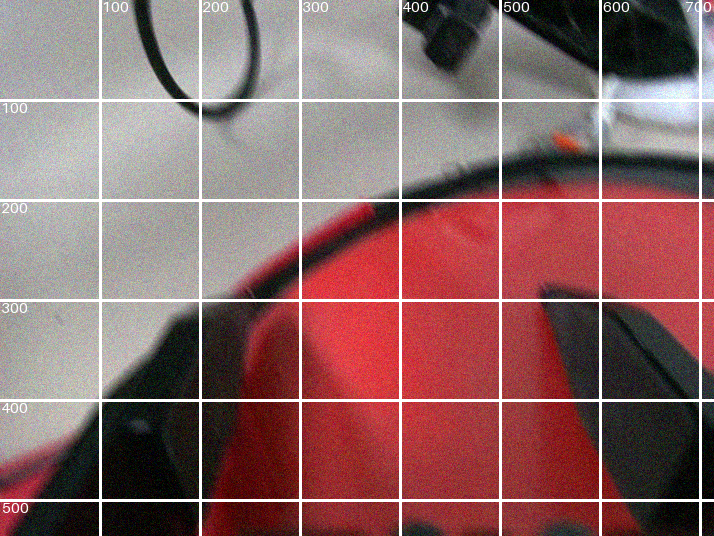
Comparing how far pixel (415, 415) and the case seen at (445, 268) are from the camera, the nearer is pixel (415, 415).
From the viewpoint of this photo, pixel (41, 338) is 13.9 cm away.
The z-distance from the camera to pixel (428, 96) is 18.4 cm.
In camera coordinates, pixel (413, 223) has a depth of 12.3 cm.
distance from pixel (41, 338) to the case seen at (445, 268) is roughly 12.7 cm
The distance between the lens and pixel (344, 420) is 9.3 cm.
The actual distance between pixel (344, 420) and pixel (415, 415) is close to 1.5 cm.
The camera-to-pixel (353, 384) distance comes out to 9.8 cm.
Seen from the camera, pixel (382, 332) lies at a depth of 10.5 cm.
